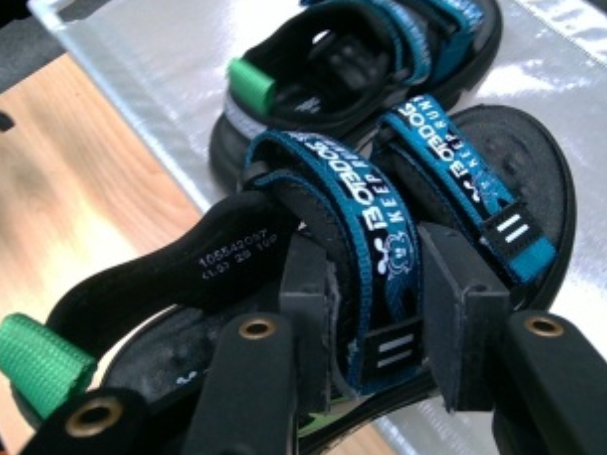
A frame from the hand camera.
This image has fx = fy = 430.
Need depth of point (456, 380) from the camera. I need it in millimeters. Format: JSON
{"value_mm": 72}
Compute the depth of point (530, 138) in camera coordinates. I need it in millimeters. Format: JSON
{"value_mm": 141}
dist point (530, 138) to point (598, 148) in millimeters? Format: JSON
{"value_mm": 128}
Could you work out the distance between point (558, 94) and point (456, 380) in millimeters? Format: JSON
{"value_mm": 239}
